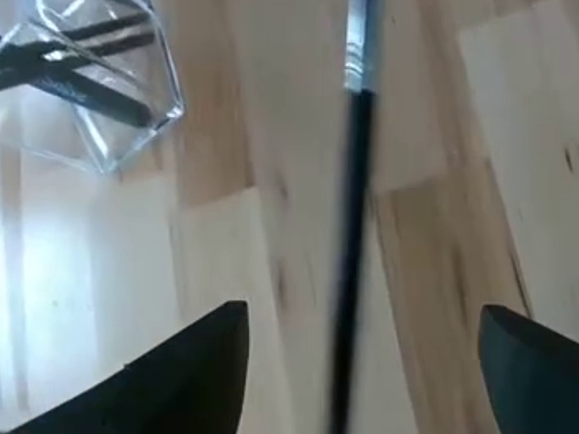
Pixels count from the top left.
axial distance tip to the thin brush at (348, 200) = 3.6 inches
